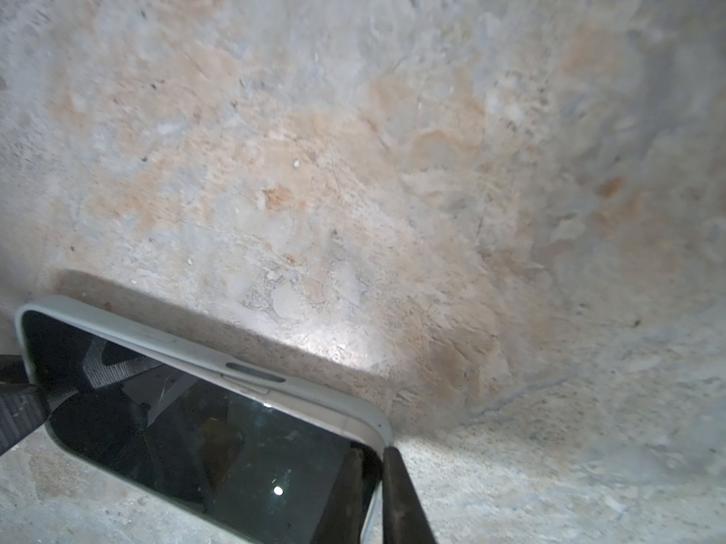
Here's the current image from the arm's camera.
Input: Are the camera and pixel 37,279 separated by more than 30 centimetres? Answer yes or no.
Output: no
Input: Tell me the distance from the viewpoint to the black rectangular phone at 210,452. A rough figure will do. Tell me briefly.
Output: Looks like 11 centimetres.
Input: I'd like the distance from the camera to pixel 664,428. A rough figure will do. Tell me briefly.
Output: It's about 9 centimetres away.
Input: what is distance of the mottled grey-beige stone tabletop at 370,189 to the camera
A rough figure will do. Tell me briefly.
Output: About 9 centimetres from the camera.
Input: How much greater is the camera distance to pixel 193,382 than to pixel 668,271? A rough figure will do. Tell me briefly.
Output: Approximately 3 centimetres.
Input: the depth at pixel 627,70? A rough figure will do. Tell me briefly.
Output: Around 7 centimetres.
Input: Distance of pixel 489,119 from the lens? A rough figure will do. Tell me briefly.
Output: That's 8 centimetres.
